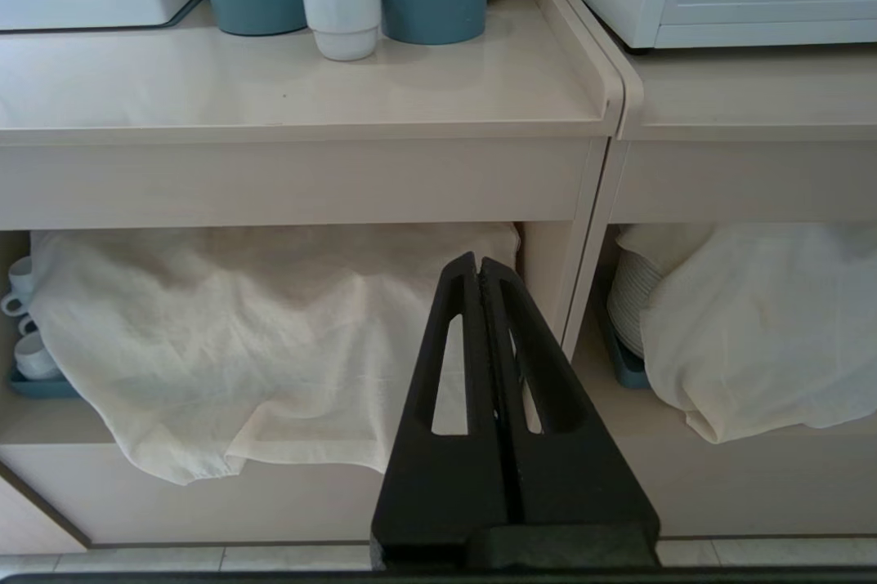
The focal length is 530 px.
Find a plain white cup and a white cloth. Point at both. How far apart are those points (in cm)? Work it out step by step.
Plain white cup: pixel (37, 366), depth ≈ 80.0 cm
White cloth: pixel (233, 336), depth ≈ 74.1 cm
Offset across the image ≈ 32.5 cm
Depth offset = 80.0 - 74.1 = 5.9 cm
Total distance = √(offset across the image² + depth offset²) = √(32.5² + 5.9²) = 33.0 cm
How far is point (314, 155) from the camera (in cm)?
44.9
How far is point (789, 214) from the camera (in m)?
0.50
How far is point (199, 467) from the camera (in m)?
0.78
